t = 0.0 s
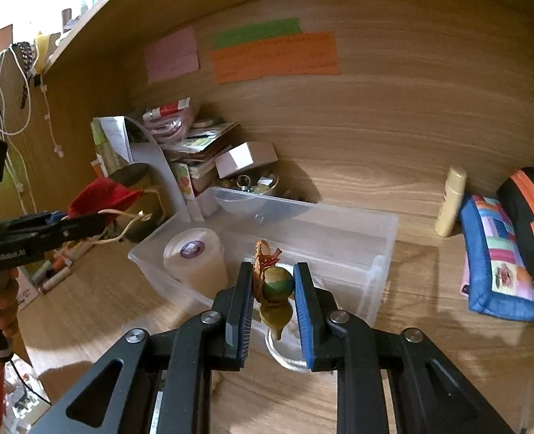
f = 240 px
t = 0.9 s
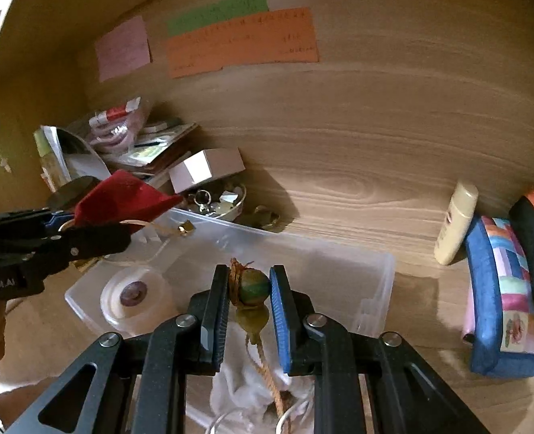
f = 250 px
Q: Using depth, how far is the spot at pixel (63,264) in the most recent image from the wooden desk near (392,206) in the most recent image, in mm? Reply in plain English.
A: Looks like 328 millimeters.
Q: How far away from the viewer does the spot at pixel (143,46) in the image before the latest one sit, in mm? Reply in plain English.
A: Looks like 373 millimeters.
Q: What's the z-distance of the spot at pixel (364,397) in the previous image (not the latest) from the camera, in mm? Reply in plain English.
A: Its depth is about 44 millimeters.
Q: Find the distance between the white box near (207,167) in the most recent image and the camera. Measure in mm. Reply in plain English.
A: I'd say 273 millimeters.
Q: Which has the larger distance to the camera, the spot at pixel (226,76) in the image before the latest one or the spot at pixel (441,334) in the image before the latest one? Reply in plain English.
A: The spot at pixel (226,76) in the image before the latest one is deeper.
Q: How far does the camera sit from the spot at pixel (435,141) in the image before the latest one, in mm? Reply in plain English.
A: 266 millimeters from the camera.
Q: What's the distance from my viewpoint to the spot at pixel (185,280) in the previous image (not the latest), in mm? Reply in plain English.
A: The spot at pixel (185,280) in the previous image (not the latest) sits about 231 millimeters away.
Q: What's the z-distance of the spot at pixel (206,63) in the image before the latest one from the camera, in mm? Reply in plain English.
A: Roughly 353 millimeters.
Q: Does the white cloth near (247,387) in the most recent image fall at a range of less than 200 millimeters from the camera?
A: yep
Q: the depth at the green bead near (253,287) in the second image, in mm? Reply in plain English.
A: Close to 111 millimeters.
